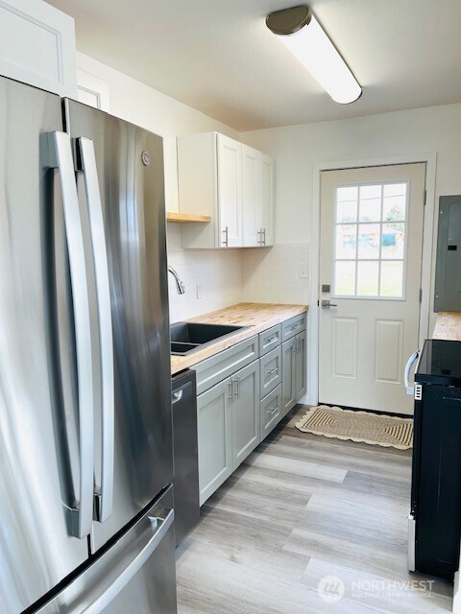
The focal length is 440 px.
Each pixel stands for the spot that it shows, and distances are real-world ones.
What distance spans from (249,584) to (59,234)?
173cm

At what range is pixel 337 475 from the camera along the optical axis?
2.79m

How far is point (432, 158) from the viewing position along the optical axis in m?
3.32

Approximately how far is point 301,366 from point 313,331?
35cm

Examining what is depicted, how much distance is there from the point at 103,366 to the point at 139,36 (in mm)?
1752

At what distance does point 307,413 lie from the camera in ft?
12.5

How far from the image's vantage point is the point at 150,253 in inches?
49.4

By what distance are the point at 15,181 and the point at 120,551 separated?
37.7 inches

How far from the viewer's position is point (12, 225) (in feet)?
2.70

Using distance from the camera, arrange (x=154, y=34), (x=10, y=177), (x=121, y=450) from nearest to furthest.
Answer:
(x=10, y=177) → (x=121, y=450) → (x=154, y=34)

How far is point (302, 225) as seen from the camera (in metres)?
3.83

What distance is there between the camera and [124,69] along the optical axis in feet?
8.02

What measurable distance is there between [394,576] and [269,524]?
0.64 m

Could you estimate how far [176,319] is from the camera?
303 cm

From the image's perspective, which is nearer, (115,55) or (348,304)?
(115,55)

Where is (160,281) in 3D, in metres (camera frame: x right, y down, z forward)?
(-0.21, -0.08, 1.33)

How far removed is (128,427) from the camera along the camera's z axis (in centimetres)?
118

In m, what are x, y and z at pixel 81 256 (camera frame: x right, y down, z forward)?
(-0.32, -0.11, 0.93)

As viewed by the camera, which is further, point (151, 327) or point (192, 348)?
point (192, 348)

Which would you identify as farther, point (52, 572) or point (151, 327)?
point (151, 327)

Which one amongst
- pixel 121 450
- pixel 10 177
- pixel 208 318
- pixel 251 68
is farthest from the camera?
pixel 208 318

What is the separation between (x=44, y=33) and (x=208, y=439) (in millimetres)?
1851

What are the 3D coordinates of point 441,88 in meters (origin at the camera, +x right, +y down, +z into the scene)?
(1.38, -1.43, 2.88)
